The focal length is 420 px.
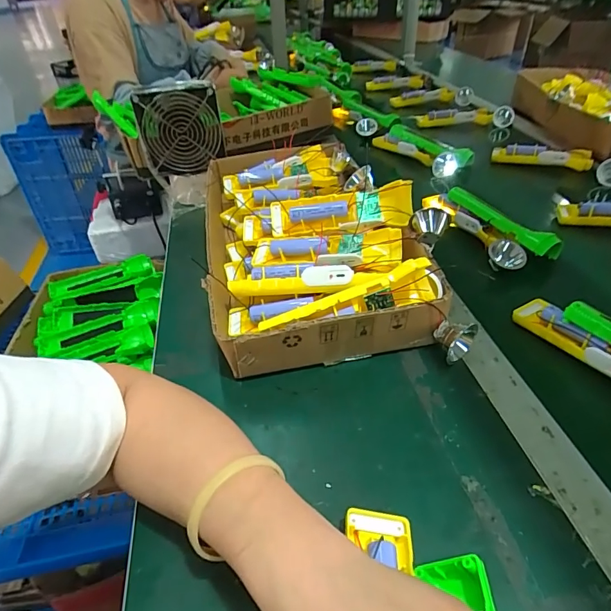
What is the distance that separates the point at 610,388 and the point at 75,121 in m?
1.827

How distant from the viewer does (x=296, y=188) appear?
605 millimetres

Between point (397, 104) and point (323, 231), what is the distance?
2.623ft

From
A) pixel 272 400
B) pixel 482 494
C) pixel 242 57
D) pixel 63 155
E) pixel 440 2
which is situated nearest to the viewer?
pixel 482 494

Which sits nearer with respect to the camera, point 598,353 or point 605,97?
point 598,353

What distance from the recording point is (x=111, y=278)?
71.6 cm

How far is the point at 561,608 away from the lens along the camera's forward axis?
0.254 metres

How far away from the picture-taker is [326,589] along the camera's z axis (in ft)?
0.588

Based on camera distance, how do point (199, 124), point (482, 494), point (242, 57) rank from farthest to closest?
1. point (242, 57)
2. point (199, 124)
3. point (482, 494)

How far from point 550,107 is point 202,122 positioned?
72.5 cm

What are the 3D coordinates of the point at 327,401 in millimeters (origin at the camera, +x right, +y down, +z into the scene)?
(20, 85, 379)

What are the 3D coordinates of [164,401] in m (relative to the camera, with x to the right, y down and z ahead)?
(-0.097, 0.066, 0.291)

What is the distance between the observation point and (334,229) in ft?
1.578

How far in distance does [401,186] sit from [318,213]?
9.9 centimetres

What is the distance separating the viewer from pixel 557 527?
0.951 ft

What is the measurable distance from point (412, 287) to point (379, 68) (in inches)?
53.02

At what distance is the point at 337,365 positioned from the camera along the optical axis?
41.1cm

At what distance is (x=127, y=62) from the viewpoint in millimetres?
966

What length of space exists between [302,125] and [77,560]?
790 mm

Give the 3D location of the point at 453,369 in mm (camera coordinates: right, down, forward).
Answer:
(139, 60, 399)

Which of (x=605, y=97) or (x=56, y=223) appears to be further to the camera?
(x=56, y=223)

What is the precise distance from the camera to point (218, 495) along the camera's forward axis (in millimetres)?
223

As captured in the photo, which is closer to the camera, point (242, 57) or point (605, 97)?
point (605, 97)
